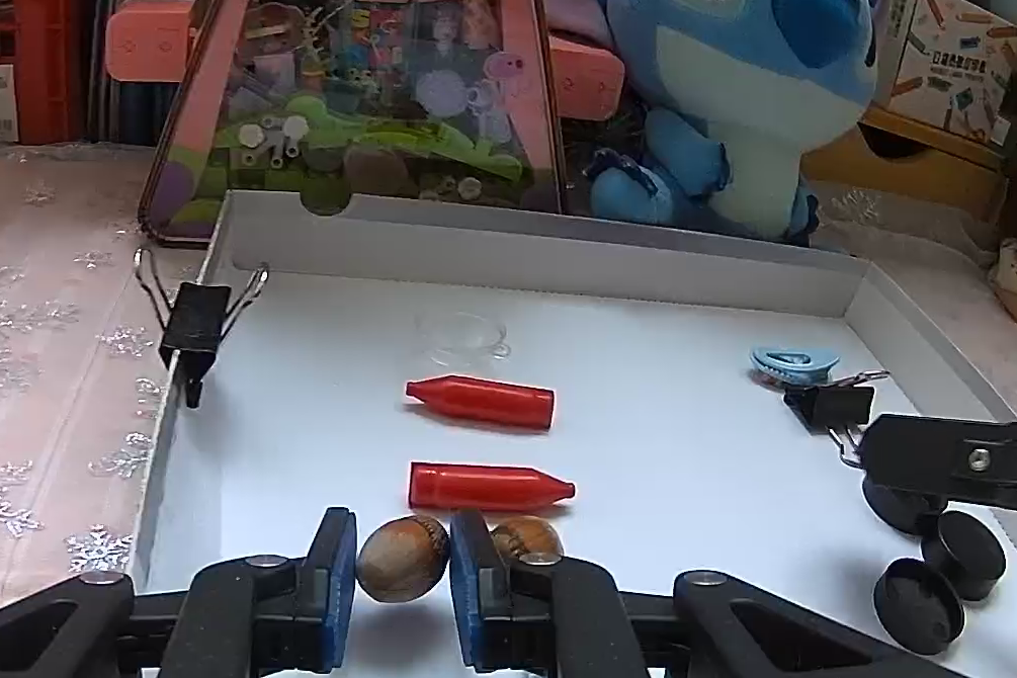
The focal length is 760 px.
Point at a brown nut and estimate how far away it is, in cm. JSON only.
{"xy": [399, 563], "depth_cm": 14.3}
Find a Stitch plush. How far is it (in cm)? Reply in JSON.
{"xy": [742, 23], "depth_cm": 27.5}
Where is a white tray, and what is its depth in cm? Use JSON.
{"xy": [691, 467], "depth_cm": 23.1}
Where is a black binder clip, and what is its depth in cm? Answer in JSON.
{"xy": [196, 316], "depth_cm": 20.3}
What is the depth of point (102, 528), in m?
0.178
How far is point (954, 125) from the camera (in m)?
0.421
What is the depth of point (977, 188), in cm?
43.1
